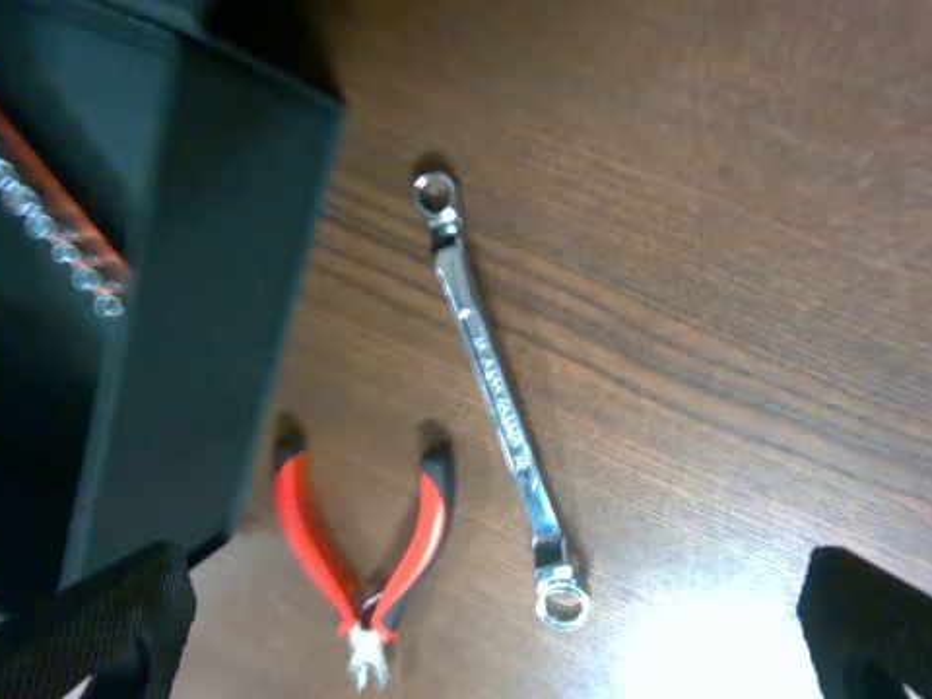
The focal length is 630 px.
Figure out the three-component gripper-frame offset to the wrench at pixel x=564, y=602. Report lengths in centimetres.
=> Roughly 2.5 cm right, 11.3 cm down and 10.2 cm forward.
